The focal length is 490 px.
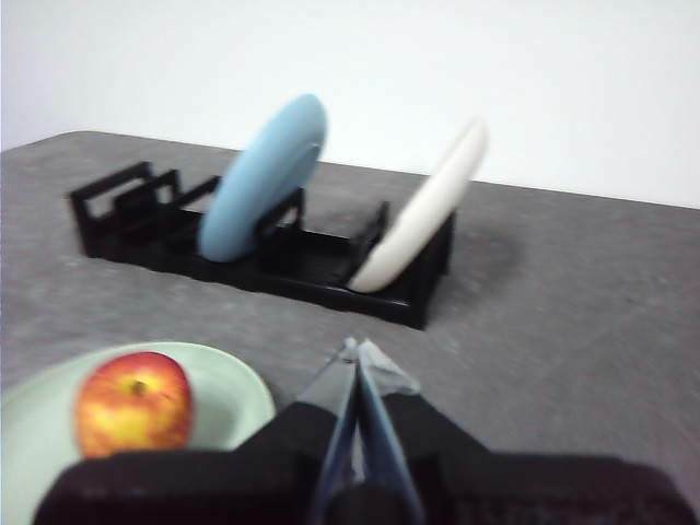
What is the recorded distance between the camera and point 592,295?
1.658 ft

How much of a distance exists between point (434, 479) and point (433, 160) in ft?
2.59

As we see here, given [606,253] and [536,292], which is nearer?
[536,292]

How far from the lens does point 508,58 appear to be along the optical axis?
2.344 feet

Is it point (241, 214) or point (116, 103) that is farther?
point (116, 103)

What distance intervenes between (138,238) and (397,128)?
1.451ft

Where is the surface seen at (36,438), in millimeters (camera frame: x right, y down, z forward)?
(-221, 122, 339)

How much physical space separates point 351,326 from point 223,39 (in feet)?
2.04

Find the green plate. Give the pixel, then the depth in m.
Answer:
[231,387], 0.377 m

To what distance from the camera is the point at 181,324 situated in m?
0.45

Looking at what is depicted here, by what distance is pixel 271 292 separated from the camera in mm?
500

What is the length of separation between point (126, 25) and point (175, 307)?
66.2 centimetres

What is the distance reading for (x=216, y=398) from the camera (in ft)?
1.23

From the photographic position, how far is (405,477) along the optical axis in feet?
0.25

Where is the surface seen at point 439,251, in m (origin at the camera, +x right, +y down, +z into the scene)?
(0.081, -0.010, 0.497)

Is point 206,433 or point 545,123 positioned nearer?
point 206,433

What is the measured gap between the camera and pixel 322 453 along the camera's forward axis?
3.13 inches

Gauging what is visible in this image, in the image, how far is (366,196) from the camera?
73.5cm
